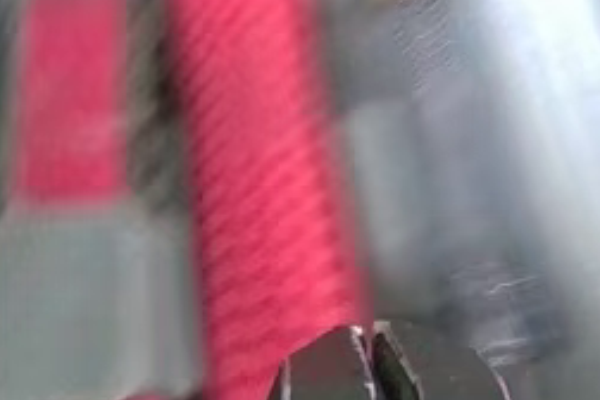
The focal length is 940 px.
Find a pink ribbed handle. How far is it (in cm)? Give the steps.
Location: (260, 184)
Edge pixels: (193, 206), (340, 192)
Size in the image = sqrt((340 - 193)^2 + (206 - 192)^2) = 148 px
Actual size: about 2.0 cm
Depth = focal length * actual size / size in the image = 940 * 2.0 / 148 = 12.7 cm
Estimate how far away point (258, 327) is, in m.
0.118
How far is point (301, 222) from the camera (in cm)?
12.5
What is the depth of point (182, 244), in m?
0.127
